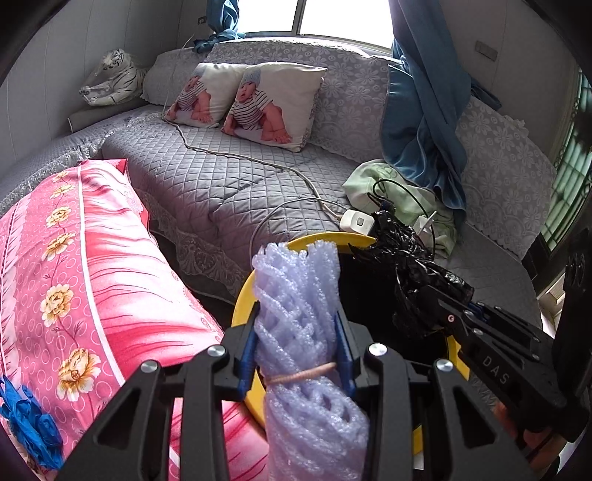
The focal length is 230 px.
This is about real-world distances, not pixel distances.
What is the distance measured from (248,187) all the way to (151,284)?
381mm

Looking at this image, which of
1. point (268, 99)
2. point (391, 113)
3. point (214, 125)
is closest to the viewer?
point (391, 113)

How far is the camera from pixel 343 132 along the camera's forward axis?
797 millimetres

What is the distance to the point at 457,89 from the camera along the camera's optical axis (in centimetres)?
46.3

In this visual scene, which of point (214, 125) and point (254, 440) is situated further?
point (214, 125)

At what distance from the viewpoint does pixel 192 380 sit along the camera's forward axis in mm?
59

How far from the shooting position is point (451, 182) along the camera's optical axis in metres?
0.544

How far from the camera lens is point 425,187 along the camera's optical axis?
0.520 m

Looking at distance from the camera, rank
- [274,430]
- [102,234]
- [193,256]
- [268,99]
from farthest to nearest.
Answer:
[268,99]
[193,256]
[102,234]
[274,430]

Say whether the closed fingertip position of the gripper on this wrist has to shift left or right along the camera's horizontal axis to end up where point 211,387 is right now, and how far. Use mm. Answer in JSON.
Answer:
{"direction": "left", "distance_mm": 26}

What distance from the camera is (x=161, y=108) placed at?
1.128 metres

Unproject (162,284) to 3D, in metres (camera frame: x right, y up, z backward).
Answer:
(-0.153, -0.037, -0.227)

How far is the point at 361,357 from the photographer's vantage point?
0.077 m

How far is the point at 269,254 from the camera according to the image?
0.119 m

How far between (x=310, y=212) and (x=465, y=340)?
418 mm

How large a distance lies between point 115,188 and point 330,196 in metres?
0.479

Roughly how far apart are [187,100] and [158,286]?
1.052 metres

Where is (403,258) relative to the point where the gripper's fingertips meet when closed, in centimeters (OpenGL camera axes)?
(9.7, 2.9, -5.8)

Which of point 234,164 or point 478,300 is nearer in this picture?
point 478,300

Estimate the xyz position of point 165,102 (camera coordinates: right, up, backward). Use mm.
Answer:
(-946, 1077, -1176)

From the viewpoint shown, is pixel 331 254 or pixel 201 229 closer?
pixel 331 254

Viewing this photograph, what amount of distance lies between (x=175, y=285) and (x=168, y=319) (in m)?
0.080

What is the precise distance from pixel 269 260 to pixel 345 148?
84.5 centimetres

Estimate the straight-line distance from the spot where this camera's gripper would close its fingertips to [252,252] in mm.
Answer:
339

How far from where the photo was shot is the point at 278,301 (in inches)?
3.94

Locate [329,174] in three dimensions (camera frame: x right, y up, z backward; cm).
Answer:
(10.3, 23.8, -67.2)

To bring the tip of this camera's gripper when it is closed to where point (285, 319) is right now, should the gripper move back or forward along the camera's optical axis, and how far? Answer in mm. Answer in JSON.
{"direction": "back", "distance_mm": 37}
